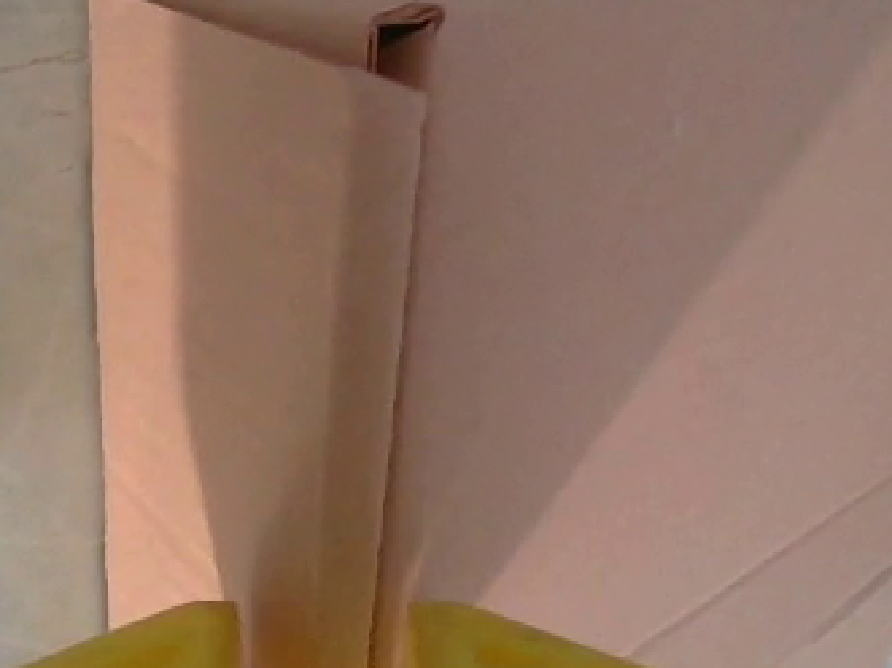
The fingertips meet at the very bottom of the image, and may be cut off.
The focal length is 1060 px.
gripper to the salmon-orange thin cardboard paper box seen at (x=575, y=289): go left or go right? right
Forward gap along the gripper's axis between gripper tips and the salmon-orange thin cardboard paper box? 0.7 in
